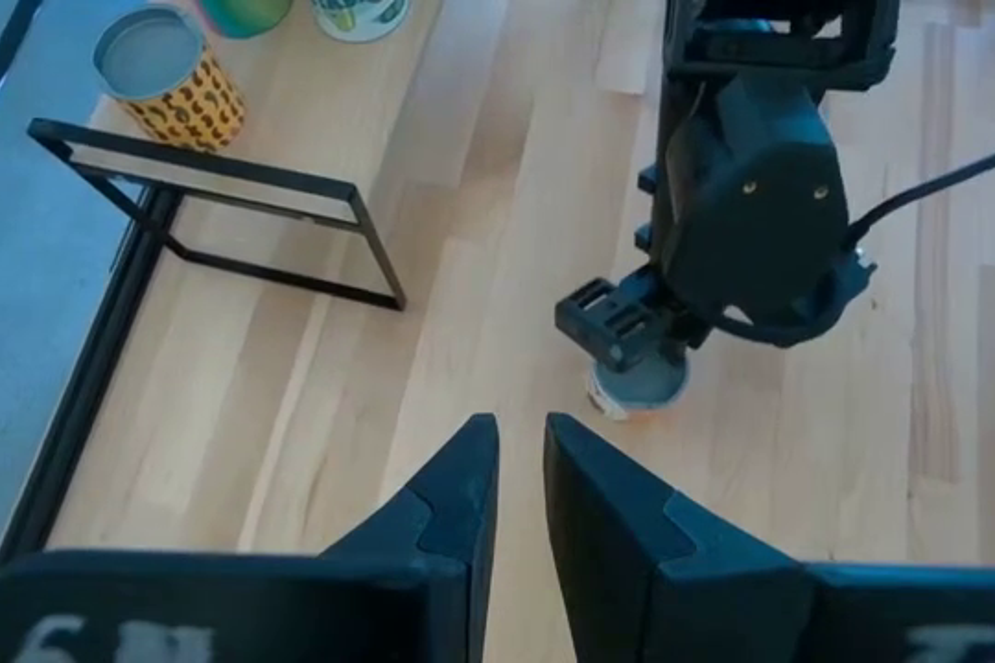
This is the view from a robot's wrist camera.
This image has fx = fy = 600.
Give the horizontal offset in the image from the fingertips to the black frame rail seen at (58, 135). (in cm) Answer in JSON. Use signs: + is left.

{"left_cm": 24.7}

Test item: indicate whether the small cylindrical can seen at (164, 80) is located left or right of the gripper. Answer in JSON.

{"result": "left"}

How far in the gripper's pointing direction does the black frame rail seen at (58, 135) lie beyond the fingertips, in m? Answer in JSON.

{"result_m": 0.267}

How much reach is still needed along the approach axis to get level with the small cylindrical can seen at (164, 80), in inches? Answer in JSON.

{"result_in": 9.9}

